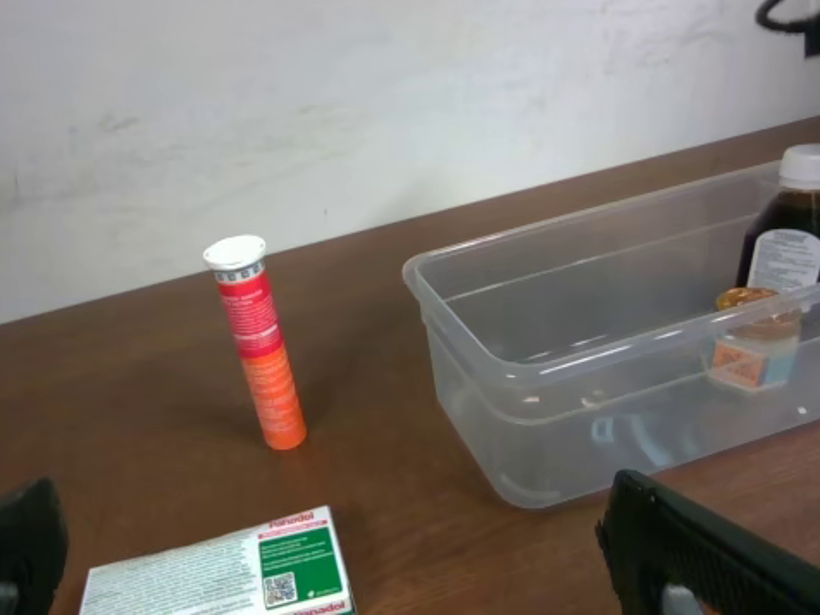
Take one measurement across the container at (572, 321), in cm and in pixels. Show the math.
Real size ≈ 16.1 cm
Edges: (626, 200), (697, 457)
Size in the image = √((697 - 626)² + (457 - 200)²) = 267 px
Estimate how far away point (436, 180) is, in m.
0.65
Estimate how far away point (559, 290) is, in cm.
36.9
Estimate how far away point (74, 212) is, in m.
0.58
